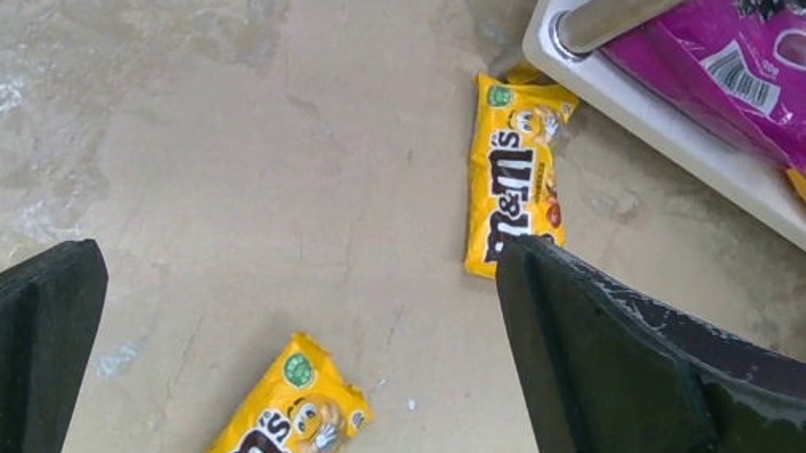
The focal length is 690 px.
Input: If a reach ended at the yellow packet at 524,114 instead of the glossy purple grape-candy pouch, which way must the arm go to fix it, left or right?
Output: right
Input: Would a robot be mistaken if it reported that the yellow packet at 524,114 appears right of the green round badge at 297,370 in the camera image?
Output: no
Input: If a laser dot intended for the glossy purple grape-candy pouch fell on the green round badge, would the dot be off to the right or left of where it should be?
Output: left
